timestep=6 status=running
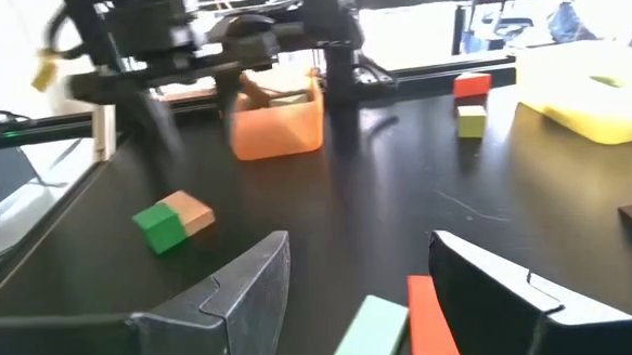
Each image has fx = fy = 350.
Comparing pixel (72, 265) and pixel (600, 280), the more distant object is pixel (72, 265).
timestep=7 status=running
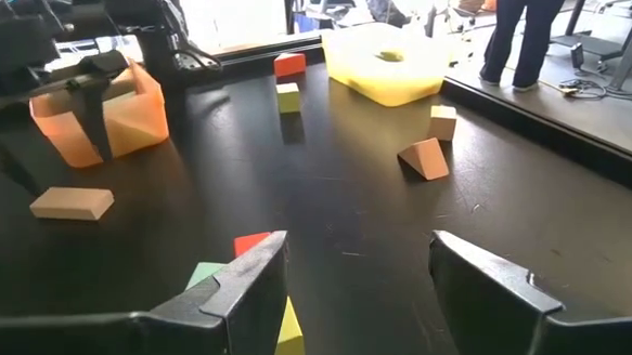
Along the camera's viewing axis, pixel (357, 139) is 44.0 centimetres out.
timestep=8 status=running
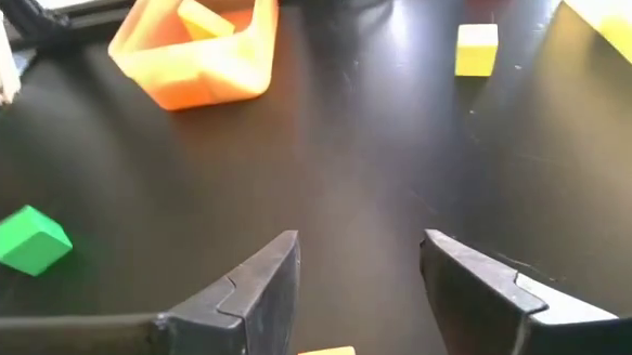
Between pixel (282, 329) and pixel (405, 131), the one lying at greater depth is pixel (405, 131).
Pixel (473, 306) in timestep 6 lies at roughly 7.7 centimetres from the camera.
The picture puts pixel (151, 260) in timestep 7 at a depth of 29.5 centimetres.
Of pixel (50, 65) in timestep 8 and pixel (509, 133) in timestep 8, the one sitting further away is pixel (50, 65) in timestep 8.
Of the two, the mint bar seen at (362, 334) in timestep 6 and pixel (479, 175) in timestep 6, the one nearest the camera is the mint bar seen at (362, 334) in timestep 6.
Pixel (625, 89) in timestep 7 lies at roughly 254.1 centimetres from the camera.
